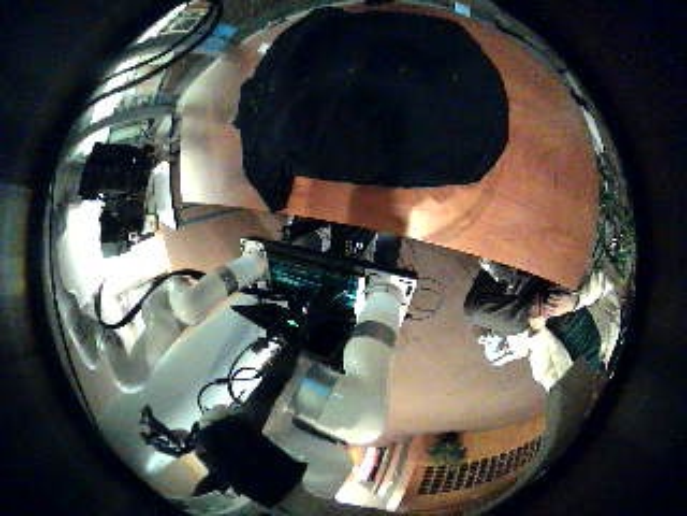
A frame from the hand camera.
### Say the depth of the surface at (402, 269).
The surface at (402, 269) sits about 392 millimeters away.

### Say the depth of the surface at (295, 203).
The surface at (295, 203) sits about 354 millimeters away.

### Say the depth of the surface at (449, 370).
The surface at (449, 370) sits about 1240 millimeters away.

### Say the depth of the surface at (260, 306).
The surface at (260, 306) sits about 564 millimeters away.

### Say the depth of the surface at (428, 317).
The surface at (428, 317) sits about 1141 millimeters away.

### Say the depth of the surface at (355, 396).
The surface at (355, 396) sits about 169 millimeters away.

